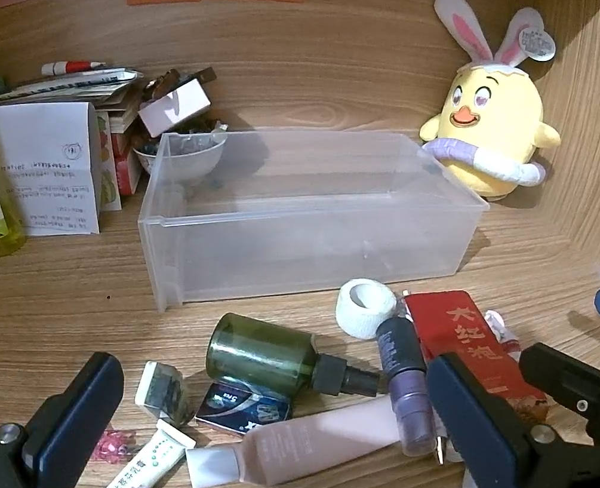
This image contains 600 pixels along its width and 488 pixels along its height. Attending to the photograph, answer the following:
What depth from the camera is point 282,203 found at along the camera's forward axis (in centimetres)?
38.7

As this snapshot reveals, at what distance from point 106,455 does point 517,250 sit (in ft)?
1.358

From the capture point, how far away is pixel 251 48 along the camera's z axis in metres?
0.396

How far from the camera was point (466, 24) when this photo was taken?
1.274 feet

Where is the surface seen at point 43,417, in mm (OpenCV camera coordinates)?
(-60, 41, 64)

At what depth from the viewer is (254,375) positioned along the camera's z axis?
18.6 cm

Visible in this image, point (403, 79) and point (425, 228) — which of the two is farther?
point (403, 79)

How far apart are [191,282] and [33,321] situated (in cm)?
13.5

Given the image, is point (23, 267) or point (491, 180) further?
point (491, 180)

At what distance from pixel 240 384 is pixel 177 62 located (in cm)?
37.0

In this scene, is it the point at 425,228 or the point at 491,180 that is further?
the point at 491,180

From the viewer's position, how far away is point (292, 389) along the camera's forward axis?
0.186m

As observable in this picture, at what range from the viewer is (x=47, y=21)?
302 mm

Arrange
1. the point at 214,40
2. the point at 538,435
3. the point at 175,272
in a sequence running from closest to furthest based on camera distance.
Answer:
the point at 538,435
the point at 175,272
the point at 214,40

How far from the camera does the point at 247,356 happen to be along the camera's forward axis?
18.7 cm

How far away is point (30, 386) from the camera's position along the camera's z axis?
17.9 cm

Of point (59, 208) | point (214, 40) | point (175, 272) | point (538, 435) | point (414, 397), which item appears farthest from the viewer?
point (214, 40)

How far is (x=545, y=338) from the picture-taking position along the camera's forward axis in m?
0.251

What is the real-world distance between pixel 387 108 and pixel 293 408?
41.8cm

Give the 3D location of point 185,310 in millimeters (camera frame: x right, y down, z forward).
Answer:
(-83, 48, 254)

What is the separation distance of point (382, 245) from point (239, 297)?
112 mm

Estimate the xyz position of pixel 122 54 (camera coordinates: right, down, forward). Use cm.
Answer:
(-20.7, -22.9, 35.7)

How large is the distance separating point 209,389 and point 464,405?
0.500ft
